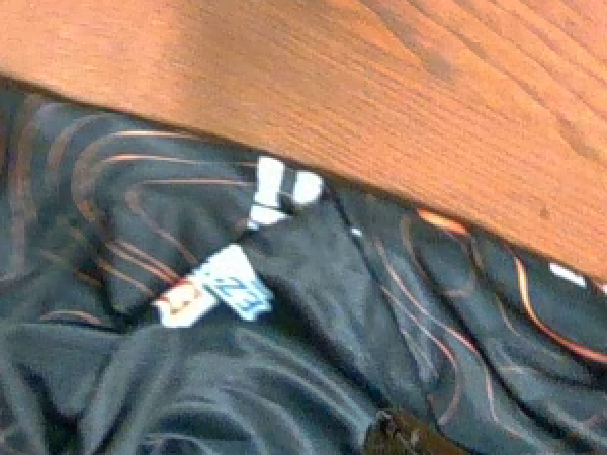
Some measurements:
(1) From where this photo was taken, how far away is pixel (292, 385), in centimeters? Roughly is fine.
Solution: 33 centimeters
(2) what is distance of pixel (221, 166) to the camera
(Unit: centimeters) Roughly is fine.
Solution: 32 centimeters
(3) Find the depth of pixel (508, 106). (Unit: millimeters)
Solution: 359 millimeters
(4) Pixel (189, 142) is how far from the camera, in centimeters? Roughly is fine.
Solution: 31 centimeters
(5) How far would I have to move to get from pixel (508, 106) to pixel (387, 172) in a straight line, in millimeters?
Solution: 73 millimeters
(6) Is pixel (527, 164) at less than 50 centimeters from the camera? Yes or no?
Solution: yes
